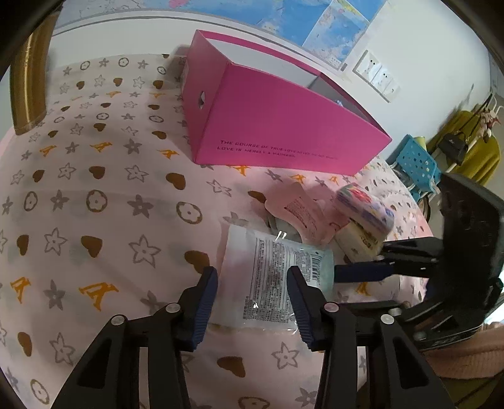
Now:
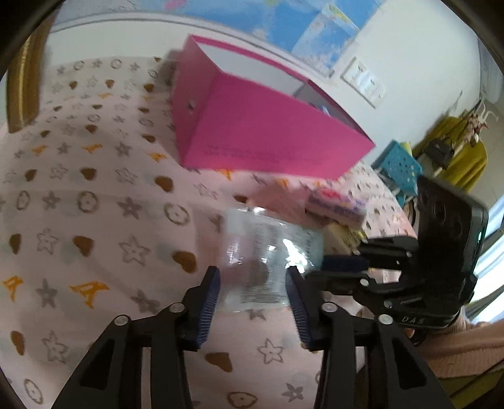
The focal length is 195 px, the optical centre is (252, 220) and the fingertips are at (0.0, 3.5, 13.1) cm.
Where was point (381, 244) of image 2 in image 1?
[405, 248]
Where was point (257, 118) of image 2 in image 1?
[272, 111]
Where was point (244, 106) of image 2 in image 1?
[258, 99]
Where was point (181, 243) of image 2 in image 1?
[193, 243]
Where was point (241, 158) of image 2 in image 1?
[255, 153]
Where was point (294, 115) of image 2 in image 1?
[308, 109]
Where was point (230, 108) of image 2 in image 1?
[244, 101]
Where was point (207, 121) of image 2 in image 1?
[220, 116]
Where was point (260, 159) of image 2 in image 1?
[275, 154]
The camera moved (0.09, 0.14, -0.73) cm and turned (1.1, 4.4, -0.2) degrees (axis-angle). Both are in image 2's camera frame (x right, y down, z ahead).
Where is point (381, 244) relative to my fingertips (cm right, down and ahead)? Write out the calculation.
Same point in image 1: (405, 248)
Lens distortion: too large to triangulate
Estimated depth ≈ 15.4 cm
Right of the camera ≈ 12.3 cm
Down from the camera ≈ 2.3 cm
Offset = (right, down, depth) − fingertips = (12.3, 2.3, 15.4) − (0.0, 3.5, 13.1) = (12.3, -1.2, 2.3) cm
Would closing now pinch that exact spot? no
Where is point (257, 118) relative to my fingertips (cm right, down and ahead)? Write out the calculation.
Same point in image 1: (272, 111)
Lens distortion: too large to triangulate
Estimated depth ≈ 15.9 cm
Right of the camera ≈ 0.4 cm
Down from the camera ≈ -9.3 cm
Offset = (right, down, depth) − fingertips = (0.4, -9.3, 15.9) − (0.0, 3.5, 13.1) = (0.4, -12.8, 2.8) cm
Would closing now pinch that exact spot? no
